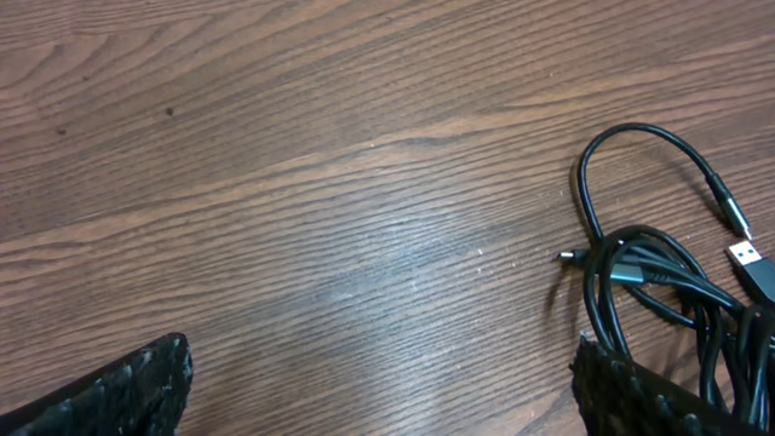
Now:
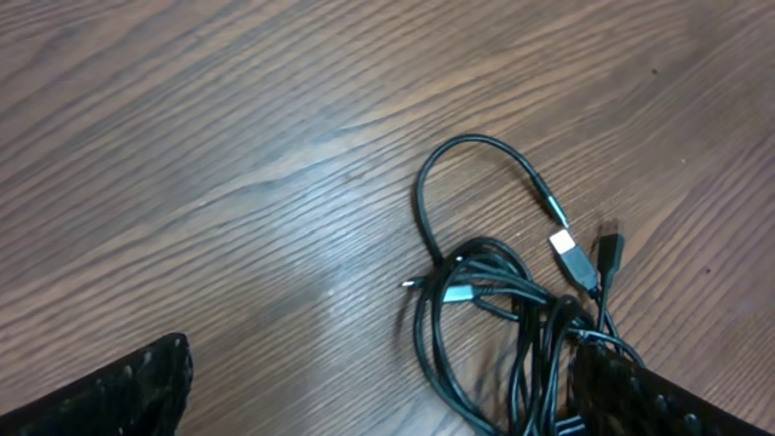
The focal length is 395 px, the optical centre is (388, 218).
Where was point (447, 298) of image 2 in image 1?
[614, 275]
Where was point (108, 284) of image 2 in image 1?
[277, 197]
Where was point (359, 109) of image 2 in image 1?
[523, 92]
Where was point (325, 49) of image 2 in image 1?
[496, 40]
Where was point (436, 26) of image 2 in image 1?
[601, 35]
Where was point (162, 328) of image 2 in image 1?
[315, 248]
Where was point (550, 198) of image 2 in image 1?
[730, 200]
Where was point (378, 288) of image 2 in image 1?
[530, 258]
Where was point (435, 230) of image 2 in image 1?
[595, 213]
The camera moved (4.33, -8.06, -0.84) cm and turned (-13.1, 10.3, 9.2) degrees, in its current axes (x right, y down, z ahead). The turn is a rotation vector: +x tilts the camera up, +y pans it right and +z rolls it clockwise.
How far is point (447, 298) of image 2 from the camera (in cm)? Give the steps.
In image 1: (614, 275)
Lens distortion: small
Without the rotation = (614, 275) rotated by (13.1, -10.3, -9.2) degrees = (527, 155)
Shift in y = 155 - 298 = -143 px
Pixels from centre = 155 - 218 = -63 px
Depth = (focal length * move down - pixels from centre * move ahead) / shift = (395 * (-8.06) - (-63) * (-0.84)) / (-143) = (-3183.7 - 52.92) / (-143) = -3236.62 / (-143) = 22.6 cm
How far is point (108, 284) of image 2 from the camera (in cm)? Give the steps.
In image 1: (277, 197)
Lens distortion: small
Without the rotation = (277, 197) rotated by (13.1, -10.3, -9.2) degrees = (180, 125)
Shift in y = 125 - 284 = -159 px
Pixels from centre = 125 - 218 = -93 px
Depth = (focal length * move down - pixels from centre * move ahead) / shift = (395 * (-8.06) - (-93) * (-0.84)) / (-159) = (-3183.7 - 78.12) / (-159) = -3261.82 / (-159) = 20.5 cm
